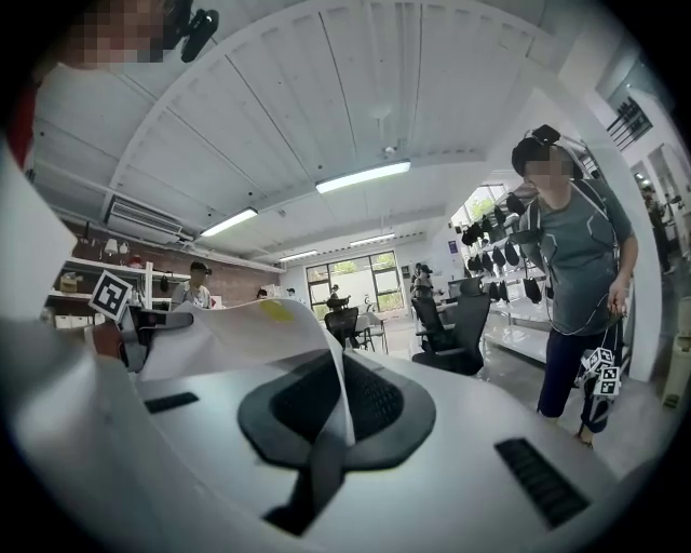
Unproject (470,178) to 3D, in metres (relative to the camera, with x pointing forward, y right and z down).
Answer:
(2.311, 2.262, -1.672)

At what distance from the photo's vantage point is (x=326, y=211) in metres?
3.086

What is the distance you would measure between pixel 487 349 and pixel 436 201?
9.875ft

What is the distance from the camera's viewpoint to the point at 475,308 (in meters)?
1.123

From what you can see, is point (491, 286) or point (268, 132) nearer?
point (268, 132)

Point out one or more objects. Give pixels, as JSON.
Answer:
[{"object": "cloth", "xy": [238, 333]}]

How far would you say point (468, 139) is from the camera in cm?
152.3

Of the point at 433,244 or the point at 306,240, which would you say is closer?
the point at 306,240

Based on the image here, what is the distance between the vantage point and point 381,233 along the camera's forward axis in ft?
14.435

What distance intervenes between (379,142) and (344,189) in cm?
97.8

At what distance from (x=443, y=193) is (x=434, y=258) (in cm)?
229.5

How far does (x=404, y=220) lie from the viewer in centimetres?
365.7

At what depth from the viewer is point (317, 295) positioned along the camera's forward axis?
5.114 m

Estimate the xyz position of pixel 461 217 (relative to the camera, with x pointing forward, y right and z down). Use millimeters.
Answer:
(4922, 4089, -1871)

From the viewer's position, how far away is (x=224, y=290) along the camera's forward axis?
12.027 ft

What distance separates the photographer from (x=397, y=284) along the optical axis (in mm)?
4729

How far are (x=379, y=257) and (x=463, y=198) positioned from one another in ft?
9.108

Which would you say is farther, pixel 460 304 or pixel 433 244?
pixel 433 244
